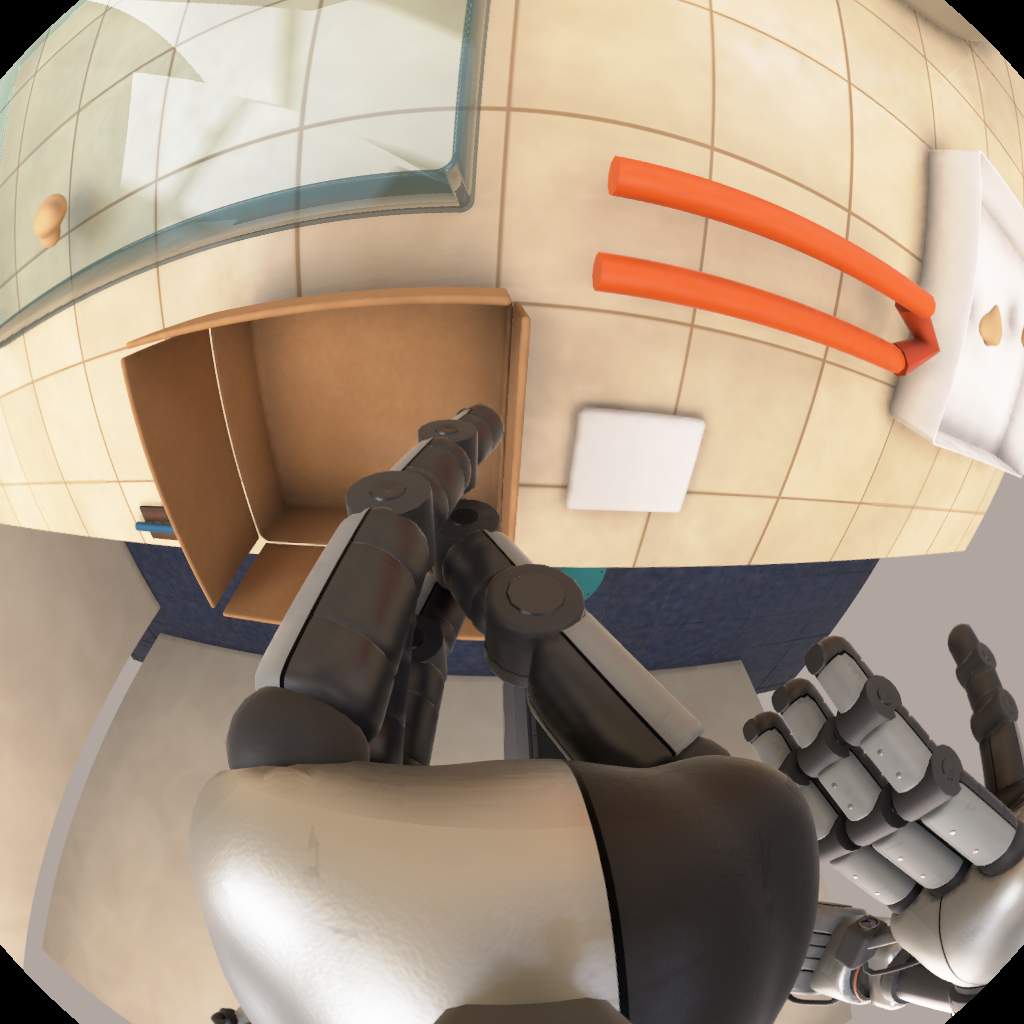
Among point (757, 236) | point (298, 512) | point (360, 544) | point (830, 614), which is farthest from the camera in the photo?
point (830, 614)

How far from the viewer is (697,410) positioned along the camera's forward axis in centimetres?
32.9

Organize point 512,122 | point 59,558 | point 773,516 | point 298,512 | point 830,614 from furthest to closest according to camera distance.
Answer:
point 830,614 → point 59,558 → point 773,516 → point 298,512 → point 512,122

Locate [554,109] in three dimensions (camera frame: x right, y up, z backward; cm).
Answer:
(3.1, 29.2, -18.8)

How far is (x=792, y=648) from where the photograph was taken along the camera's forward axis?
6.809ft

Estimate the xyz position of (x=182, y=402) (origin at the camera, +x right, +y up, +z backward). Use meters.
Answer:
(-0.220, 0.073, -0.199)

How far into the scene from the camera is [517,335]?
17.5 centimetres

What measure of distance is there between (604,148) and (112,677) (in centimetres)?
260.8

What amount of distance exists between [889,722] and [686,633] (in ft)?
6.678

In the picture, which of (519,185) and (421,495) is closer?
(421,495)

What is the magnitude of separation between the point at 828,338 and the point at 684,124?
0.660 ft

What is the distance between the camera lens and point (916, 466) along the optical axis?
0.363 metres

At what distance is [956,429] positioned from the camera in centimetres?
32.4

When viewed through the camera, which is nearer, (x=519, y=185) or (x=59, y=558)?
(x=519, y=185)

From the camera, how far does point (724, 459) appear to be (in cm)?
35.7

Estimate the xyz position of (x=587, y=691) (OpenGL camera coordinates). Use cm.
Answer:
(1.3, -3.2, -6.6)

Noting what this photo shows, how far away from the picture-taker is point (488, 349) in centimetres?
29.5

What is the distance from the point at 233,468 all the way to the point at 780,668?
3.041 m

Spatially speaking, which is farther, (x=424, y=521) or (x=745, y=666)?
(x=745, y=666)

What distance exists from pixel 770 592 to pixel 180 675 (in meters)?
3.284

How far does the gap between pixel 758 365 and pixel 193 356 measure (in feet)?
1.491

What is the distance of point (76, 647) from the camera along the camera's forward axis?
1.011 metres

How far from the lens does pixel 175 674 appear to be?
64.85 inches
